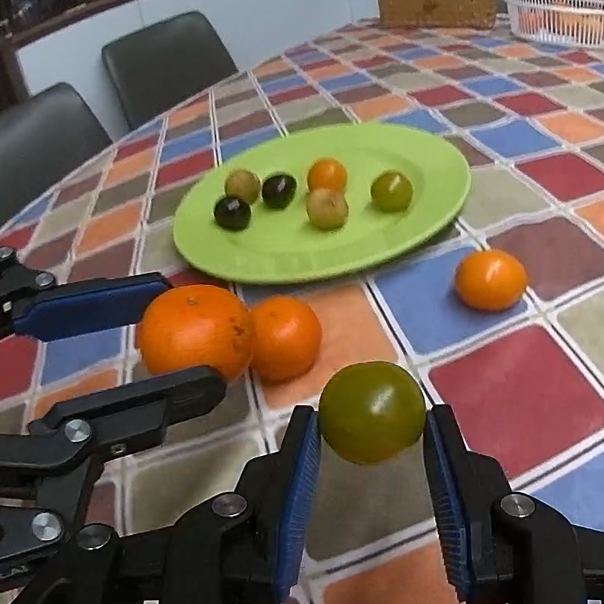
Rotating the picture 90 degrees counterclockwise, which would sit farther right, the small orange at <491, 279> or the green fruit at <371, 407>?
the green fruit
After a horizontal mirror of the image, is the green fruit at <371, 407> found to the left or right of the small orange at <491, 279>?
right
Of two statements, 'the small orange at <491, 279> is left of the centre' and 'the small orange at <491, 279> is right of the centre', which is false, the first or the second?
the first
In a depth image where larger numbers mean farther from the camera, which would have the larger value, the green fruit at <371, 407> or the small orange at <491, 279>?
the small orange
